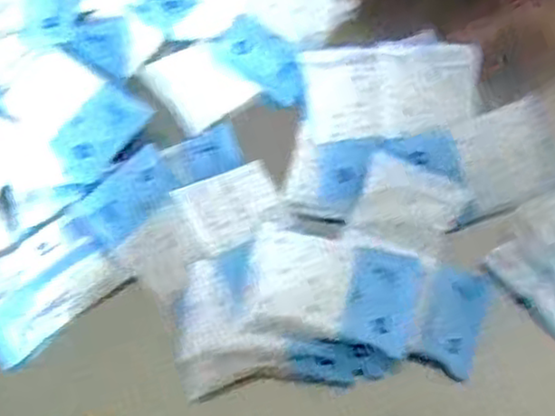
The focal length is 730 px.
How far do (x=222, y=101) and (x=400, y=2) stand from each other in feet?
0.905

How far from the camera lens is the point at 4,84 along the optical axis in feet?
2.225

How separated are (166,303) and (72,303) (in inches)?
3.19

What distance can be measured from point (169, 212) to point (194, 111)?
0.391 feet

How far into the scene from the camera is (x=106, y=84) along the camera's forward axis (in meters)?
0.674

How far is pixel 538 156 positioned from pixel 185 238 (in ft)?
1.033

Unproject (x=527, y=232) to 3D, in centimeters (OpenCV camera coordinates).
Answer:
(20.0, 2.0, 57.4)

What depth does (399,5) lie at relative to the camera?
83.1 cm

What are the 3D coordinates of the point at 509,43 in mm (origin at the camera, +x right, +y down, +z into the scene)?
(254, -180, 786)

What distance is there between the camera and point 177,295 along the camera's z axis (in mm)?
608

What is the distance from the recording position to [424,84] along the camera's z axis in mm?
622

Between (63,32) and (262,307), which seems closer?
(262,307)

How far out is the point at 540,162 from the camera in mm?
630

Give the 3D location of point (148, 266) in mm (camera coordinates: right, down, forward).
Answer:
(-109, 49, 619)

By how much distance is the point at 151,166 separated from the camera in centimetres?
63.9

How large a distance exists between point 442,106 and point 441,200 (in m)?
0.081

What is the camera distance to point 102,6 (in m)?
0.716

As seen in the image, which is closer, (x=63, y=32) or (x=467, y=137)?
(x=467, y=137)

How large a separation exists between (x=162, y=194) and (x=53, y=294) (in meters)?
0.125

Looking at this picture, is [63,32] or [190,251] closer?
[190,251]

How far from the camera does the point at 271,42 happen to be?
67.5cm

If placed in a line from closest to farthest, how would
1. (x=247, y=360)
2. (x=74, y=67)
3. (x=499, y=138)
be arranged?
1. (x=247, y=360)
2. (x=499, y=138)
3. (x=74, y=67)

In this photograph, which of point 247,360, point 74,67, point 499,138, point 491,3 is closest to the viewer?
point 247,360
